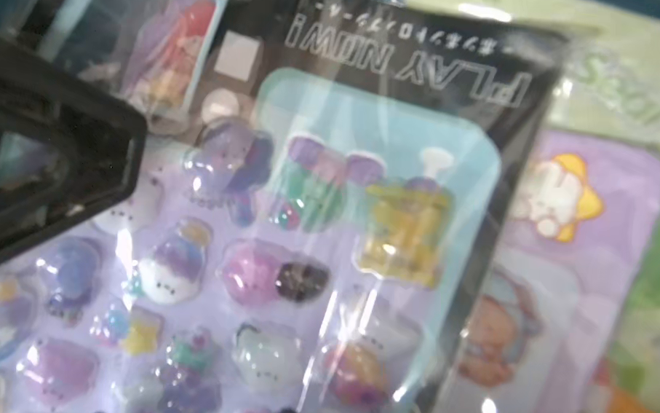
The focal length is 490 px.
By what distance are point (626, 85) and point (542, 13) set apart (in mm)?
18

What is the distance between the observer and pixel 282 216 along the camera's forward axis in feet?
0.332

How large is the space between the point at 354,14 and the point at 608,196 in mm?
53

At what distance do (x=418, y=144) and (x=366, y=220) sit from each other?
1.7 cm

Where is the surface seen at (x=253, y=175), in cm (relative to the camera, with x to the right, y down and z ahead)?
(-1.6, -0.6, 9.8)

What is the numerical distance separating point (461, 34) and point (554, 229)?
36 millimetres

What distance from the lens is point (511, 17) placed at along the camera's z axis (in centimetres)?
9.7

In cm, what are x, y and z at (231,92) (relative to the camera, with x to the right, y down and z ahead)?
(-1.9, -2.0, 8.8)

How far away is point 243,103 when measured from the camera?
0.090m

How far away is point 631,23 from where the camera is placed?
9.8 centimetres

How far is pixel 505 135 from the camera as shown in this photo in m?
0.101

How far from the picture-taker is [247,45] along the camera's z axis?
3.45 inches

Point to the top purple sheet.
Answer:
(207, 279)

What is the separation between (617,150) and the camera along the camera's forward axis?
10.1 centimetres

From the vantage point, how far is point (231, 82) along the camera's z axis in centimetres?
8.7
